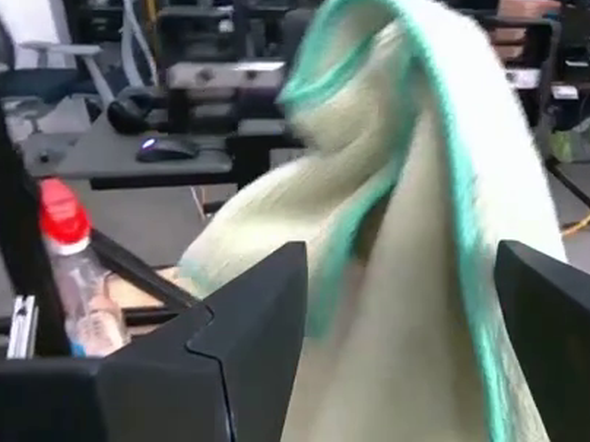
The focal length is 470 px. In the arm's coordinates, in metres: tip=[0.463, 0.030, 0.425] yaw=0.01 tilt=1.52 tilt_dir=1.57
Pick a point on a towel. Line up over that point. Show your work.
Towel: pixel (397, 209)
Spot straight below the gripper: (399, 378)
Error right in the picture ≈ -0.002 m
Error up in the picture ≈ 0.021 m
Picture right, in the arm's axes = (cos(yaw), sin(yaw)) = (cos(0.01), sin(0.01)) = (1.000, 0.010)
Picture up, in the arm's axes = (-sin(yaw), cos(yaw)) = (-0.010, 1.000)
Move = error right * picture right + error up * picture up = -0.002 * (1.000, 0.010) + 0.021 * (-0.010, 1.000) = (-0.002, 0.021) m
Goal = tip + move = (0.463, 0.030) + (-0.002, 0.021) = (0.461, 0.051) m
Distance to move = sqrt((-0.002)^2 + 0.021^2) = 0.021 m
Lined up already (within 0.02 m)? 0.021 >= 0.02, so no
